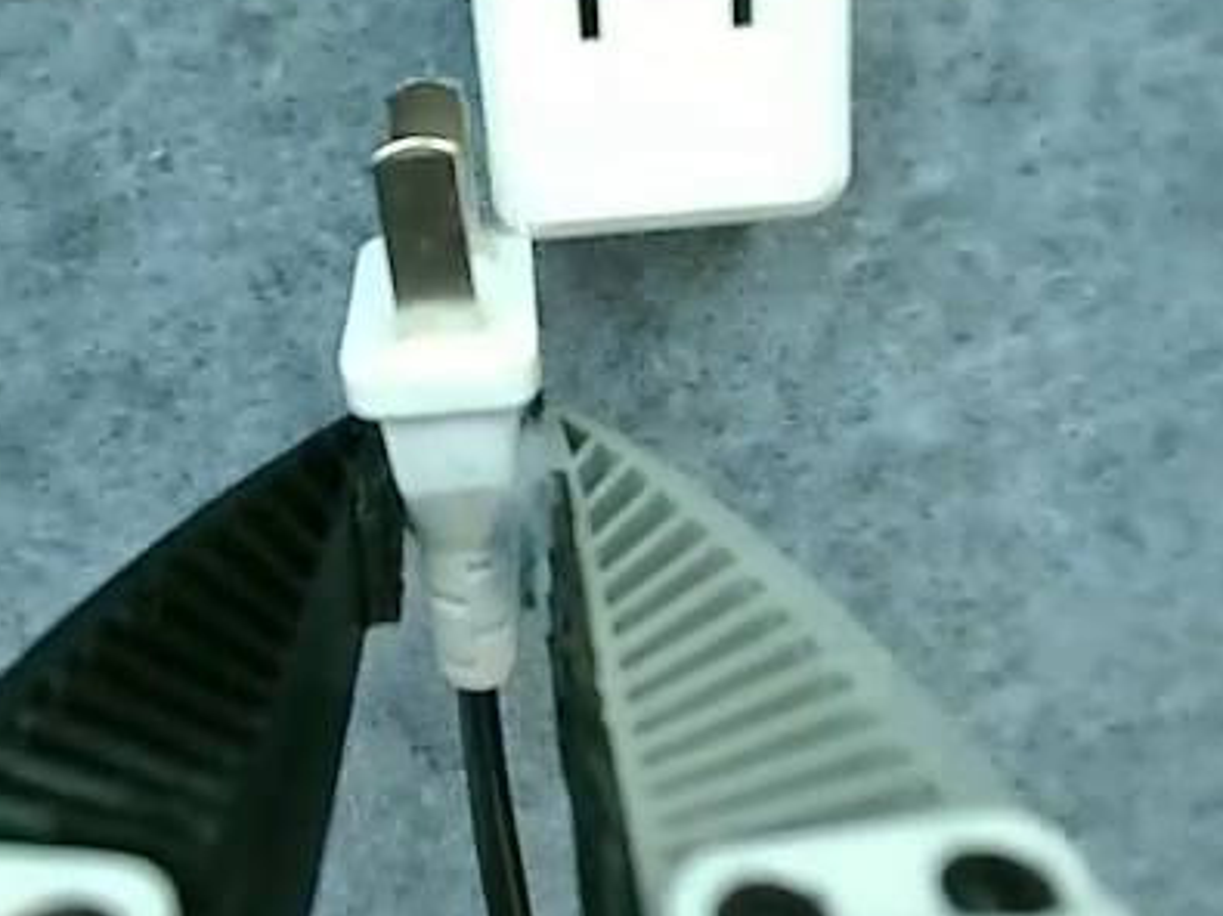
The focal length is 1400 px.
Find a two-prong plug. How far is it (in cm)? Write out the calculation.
Position in the image: (438, 357)
Endpoints: (345, 386), (537, 386)
Span in the image = 537 - 345 = 192 px
Physical span ≈ 1.6 cm
Depth = focal length × physical span / span in the image = 1400 × 1.6 / 192 = 11.7 cm
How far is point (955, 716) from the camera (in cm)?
15.8
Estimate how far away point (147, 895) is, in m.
0.074
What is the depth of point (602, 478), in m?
0.118
